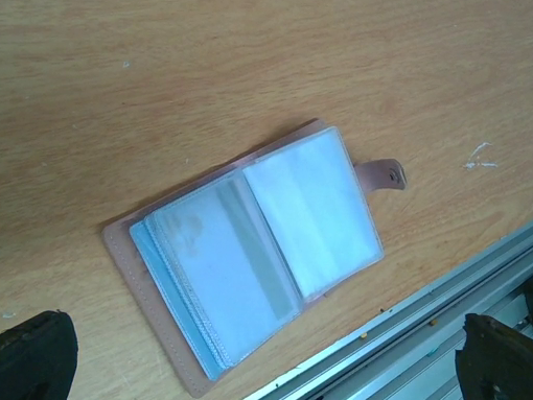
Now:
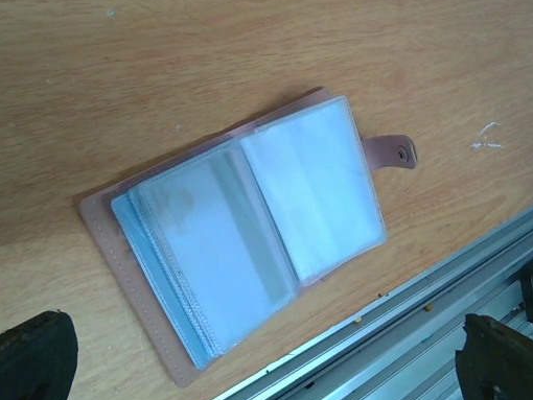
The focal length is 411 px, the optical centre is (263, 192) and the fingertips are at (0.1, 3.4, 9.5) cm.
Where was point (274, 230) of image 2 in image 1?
[277, 250]
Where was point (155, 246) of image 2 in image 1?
[168, 267]
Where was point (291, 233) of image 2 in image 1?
[293, 253]
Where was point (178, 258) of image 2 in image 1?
[189, 277]
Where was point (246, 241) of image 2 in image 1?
[251, 261]
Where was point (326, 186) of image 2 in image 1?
[323, 208]
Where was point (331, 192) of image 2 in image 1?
[328, 214]
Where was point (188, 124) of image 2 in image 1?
[196, 157]
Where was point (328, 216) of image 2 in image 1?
[327, 236]
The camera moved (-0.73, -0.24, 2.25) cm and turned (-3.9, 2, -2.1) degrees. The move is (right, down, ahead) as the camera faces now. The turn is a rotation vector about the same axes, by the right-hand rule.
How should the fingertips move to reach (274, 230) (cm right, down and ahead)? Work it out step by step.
Match in image 1: (277, 250)
Lens distortion: small
Without the rotation = (277, 250) rotated by (3.9, -2, 2.1) degrees = (261, 222)
Parallax in x = 261 - 274 = -13 px
Pixels from centre = 261 - 263 = -2 px
Depth = (focal length * move right - pixels from centre * move ahead) / parallax = (411 * (-0.73) - (-2) * 2.25) / (-13) = (-300.03 - (-4.5)) / (-13) = -295.53 / (-13) = 22.7 cm
Right of the camera = (x - centre x) * depth / focal length = (274 - 263) * 22.7 / 411 = 0.6 cm
Down from the camera = (y - centre y) * depth / focal length = (230 - 192) * 22.7 / 411 = 2.1 cm
From the fingertips = (right, down, depth) - fingertips = (0.6, 2.1, 22.7) - (0.1, 3.4, 9.5) = (0.5, -1.3, 13.2) cm
Between the fingers? no
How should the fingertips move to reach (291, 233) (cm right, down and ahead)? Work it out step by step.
Match in image 1: (293, 253)
Lens distortion: small
Without the rotation = (293, 253) rotated by (3.9, -2, 2.1) degrees = (277, 225)
Parallax in x = 277 - 291 = -14 px
Pixels from centre = 277 - 263 = 14 px
Depth = (focal length * move right - pixels from centre * move ahead) / parallax = (411 * (-0.73) - 14 * 2.25) / (-14) = (-300.03 - 31.5) / (-14) = -331.53 / (-14) = 23.7 cm
Right of the camera = (x - centre x) * depth / focal length = (291 - 263) * 23.7 / 411 = 1.6 cm
Down from the camera = (y - centre y) * depth / focal length = (233 - 192) * 23.7 / 411 = 2.4 cm
From the fingertips = (right, down, depth) - fingertips = (1.6, 2.4, 23.7) - (0.1, 3.4, 9.5) = (1.5, -1.0, 14.2) cm
Between the fingers? no
